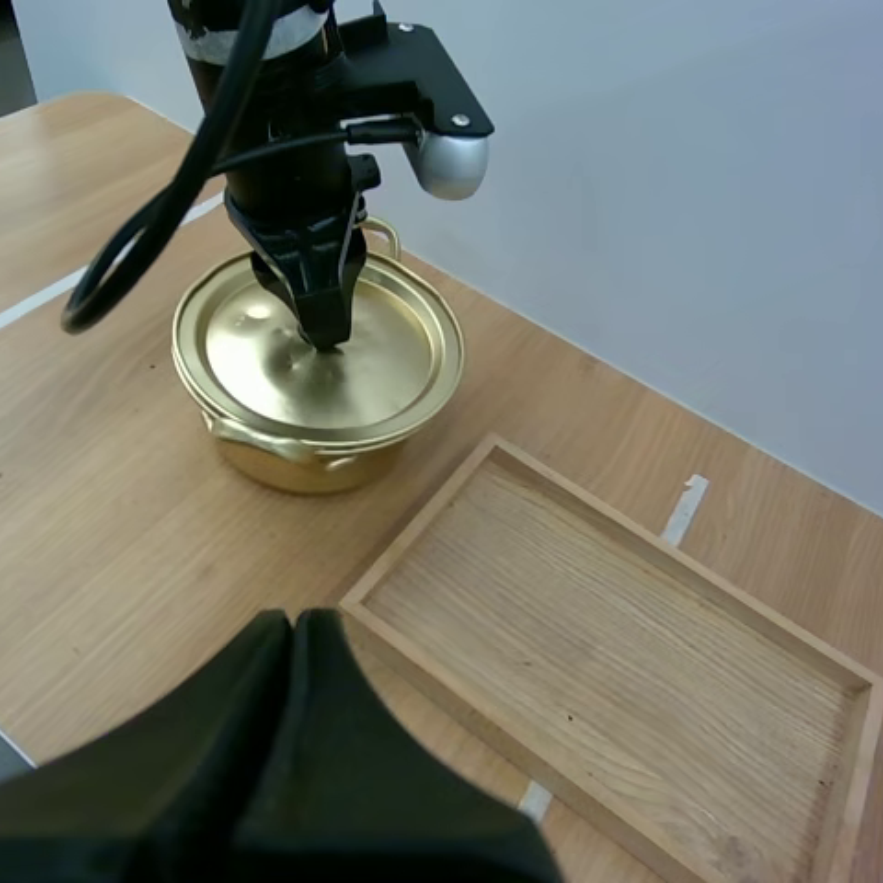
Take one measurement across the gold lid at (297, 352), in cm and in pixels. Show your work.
True size: about 16.7 cm
Endpoints: (173, 354), (462, 350)
Size in the image = sqrt((462 - 173)^2 + (354 - 350)^2) = 289 px
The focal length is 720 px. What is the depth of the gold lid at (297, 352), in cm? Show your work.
Depth = focal length * true size / size in the image = 720 * 16.7 / 289 = 41.6 cm
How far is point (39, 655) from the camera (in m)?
0.35
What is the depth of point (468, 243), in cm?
57.0
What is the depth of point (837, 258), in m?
0.42
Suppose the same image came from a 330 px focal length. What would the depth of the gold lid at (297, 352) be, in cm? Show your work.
Depth = focal length * true size / size in the image = 330 * 16.7 / 289 = 19.1 cm
